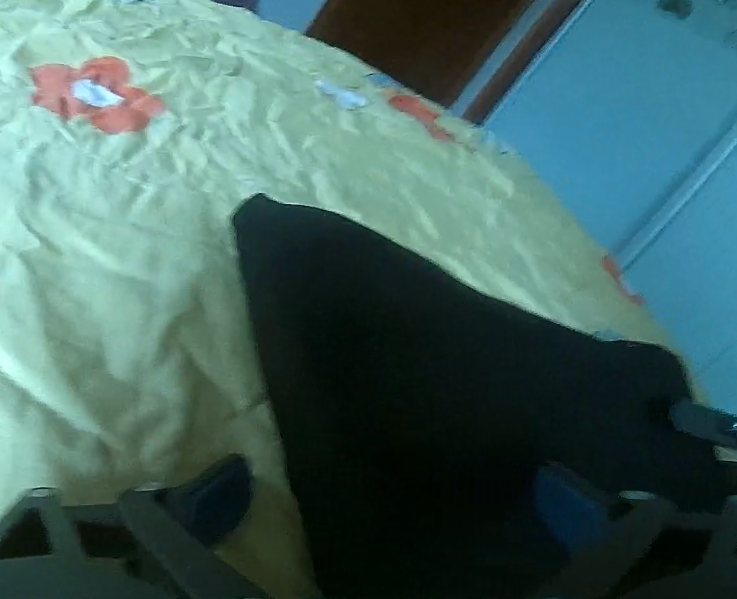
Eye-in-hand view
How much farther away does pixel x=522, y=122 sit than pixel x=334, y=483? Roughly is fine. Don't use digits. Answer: one thousand two hundred thirty-five millimetres
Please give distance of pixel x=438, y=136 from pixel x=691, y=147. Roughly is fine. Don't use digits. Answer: six hundred ninety-two millimetres
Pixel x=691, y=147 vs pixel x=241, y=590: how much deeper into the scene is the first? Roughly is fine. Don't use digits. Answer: eight hundred twenty millimetres
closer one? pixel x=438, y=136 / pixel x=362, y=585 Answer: pixel x=362, y=585
